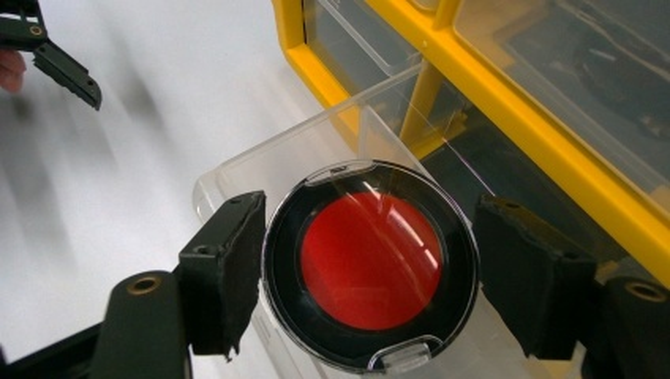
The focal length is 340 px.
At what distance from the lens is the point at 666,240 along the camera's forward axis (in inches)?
4.07

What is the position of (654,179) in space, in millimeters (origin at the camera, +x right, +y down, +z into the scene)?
(98, -3, 104)

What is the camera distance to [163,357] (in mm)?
48

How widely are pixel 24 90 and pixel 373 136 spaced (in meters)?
0.292

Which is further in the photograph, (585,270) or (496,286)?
(496,286)

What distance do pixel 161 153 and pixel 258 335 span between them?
5.78 inches

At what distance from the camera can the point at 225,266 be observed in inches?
2.62

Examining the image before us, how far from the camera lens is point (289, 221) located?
0.089 metres

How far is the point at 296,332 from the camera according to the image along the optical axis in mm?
80

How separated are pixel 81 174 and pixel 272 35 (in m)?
0.185

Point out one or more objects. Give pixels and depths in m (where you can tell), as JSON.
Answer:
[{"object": "red-centred round case", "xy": [368, 262], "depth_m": 0.085}, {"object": "clear drawer", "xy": [261, 169]}]

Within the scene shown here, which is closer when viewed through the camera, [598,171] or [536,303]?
[536,303]

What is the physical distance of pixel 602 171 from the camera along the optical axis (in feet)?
0.376

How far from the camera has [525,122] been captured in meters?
0.125

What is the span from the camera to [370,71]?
204 mm

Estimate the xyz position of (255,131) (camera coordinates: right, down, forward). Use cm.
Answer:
(-5.9, -4.3, 25.6)

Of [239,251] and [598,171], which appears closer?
[239,251]

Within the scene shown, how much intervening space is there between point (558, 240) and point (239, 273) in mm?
68
